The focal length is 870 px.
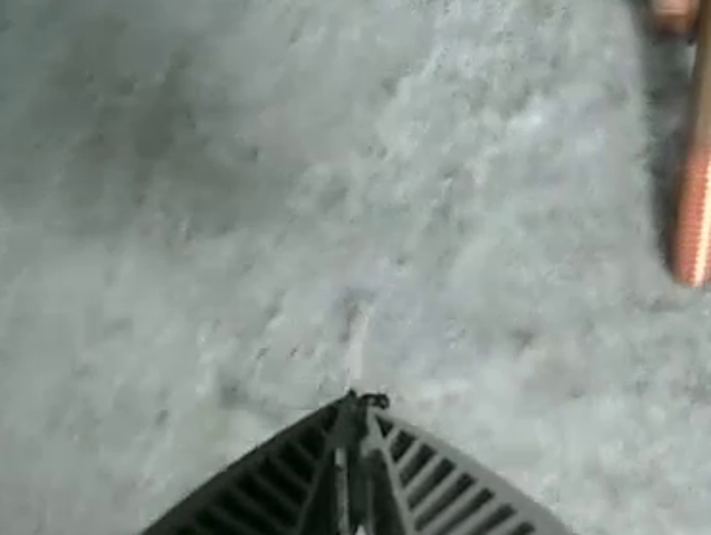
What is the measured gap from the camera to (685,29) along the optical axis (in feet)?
0.552

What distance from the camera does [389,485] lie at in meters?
0.109

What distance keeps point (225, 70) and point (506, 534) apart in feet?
0.393

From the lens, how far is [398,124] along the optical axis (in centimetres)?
18.0

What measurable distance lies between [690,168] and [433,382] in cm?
6.8

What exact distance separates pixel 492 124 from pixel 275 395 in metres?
0.073

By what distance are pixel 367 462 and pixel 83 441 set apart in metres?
0.095

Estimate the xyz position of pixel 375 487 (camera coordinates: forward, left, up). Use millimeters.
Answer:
(116, -3, -30)

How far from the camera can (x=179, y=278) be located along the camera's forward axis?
18.6 cm

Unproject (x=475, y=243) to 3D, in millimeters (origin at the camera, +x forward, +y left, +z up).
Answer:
(180, -25, 5)

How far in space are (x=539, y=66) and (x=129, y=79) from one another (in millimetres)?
85

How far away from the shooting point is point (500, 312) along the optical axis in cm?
18.0

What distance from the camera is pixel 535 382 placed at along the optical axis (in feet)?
0.593

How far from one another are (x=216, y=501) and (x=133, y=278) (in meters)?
0.089

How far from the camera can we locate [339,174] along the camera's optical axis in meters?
0.182

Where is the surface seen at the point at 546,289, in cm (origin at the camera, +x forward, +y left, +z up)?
(17.9, -4.0, -0.5)

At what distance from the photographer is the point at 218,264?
185 millimetres

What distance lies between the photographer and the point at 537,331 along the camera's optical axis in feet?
0.590
